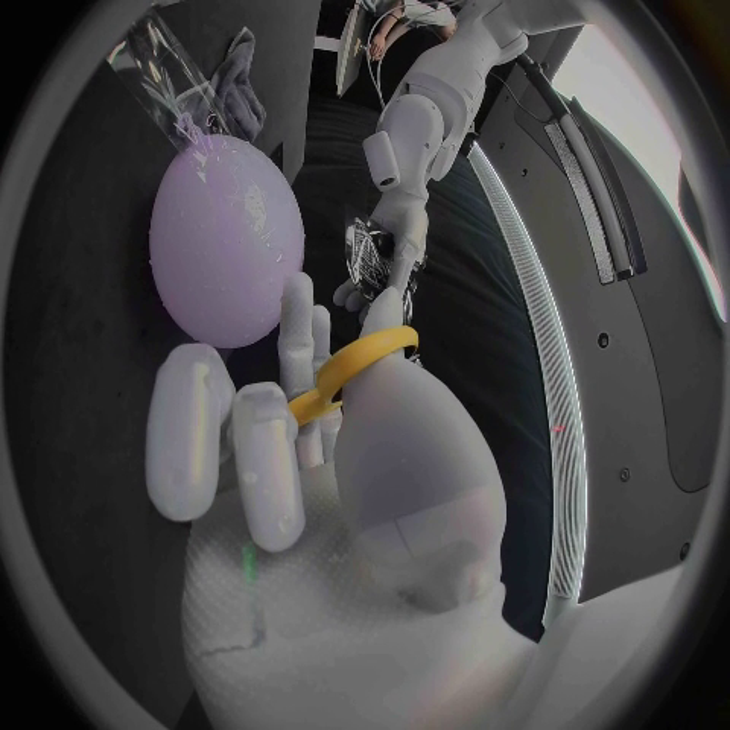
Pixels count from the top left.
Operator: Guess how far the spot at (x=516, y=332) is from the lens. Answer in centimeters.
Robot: It's roughly 114.0 cm from the lens.
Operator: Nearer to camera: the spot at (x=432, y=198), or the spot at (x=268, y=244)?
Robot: The nearer one is the spot at (x=268, y=244).
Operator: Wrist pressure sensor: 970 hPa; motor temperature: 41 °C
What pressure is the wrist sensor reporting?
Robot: 970 hPa
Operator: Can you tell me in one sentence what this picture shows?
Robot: A pale robot hand holds a yellow ring-shaped item near a light purple balloon, with another white robot arm reaching in from the top and a person's arm partly visible behind it.
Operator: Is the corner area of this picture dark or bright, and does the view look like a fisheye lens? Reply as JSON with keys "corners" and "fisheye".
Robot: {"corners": "dark", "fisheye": true}
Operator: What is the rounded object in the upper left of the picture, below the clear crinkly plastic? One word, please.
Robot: Balloon
